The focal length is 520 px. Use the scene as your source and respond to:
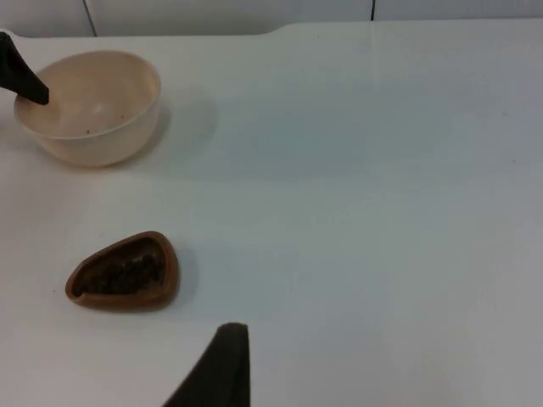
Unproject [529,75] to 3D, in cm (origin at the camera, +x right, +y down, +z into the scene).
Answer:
(30.7, -17.0, 62.0)

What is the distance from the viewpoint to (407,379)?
0.393 metres

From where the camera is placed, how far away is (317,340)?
41.7cm

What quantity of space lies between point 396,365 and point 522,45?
478 mm

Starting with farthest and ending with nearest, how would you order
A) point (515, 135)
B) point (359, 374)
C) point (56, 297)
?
1. point (515, 135)
2. point (56, 297)
3. point (359, 374)

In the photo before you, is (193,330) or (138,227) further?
(138,227)

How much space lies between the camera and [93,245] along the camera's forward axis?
49.2 cm

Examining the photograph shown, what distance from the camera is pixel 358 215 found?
497mm

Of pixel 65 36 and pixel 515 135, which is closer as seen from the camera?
pixel 515 135

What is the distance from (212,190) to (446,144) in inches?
9.95

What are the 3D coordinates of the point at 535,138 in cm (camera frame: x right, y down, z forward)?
(28.0, -8.4, 55.1)

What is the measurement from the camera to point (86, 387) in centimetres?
40.3

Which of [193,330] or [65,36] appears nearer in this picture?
[193,330]

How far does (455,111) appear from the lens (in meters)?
0.586

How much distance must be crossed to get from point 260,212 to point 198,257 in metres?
0.077

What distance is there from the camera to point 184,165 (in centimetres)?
55.5

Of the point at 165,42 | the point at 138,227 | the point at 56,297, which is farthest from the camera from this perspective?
the point at 165,42

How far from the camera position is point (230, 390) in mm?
87

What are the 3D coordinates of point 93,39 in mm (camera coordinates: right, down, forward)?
(-246, -249, 726)

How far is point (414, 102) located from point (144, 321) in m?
0.388

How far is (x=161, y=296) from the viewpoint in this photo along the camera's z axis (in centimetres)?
43.2

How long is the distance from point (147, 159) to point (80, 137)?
0.286 feet

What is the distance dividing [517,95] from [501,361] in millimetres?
338
